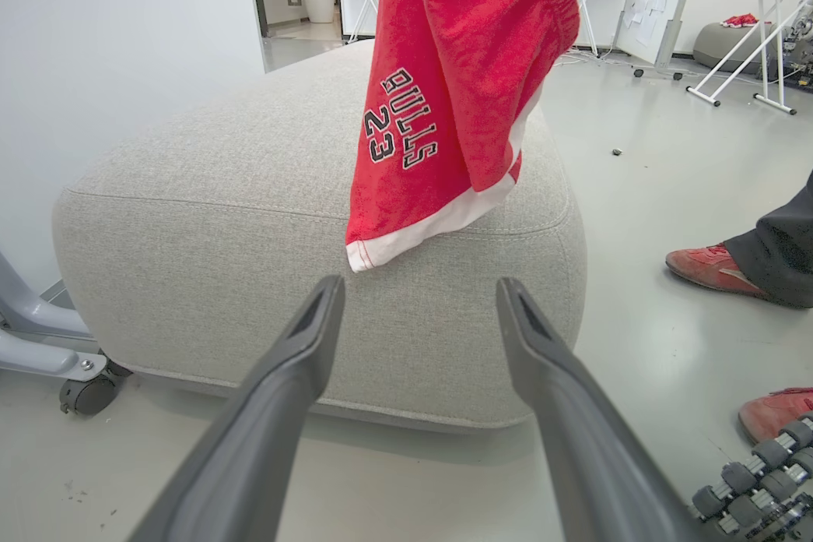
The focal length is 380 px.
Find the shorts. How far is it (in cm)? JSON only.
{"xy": [440, 117], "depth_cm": 24.0}
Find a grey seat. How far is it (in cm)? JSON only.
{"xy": [222, 233], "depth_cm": 32.7}
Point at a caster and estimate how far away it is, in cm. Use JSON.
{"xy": [78, 390], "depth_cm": 48.4}
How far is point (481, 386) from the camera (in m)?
0.358
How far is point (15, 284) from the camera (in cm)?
53.1
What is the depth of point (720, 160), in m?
1.362
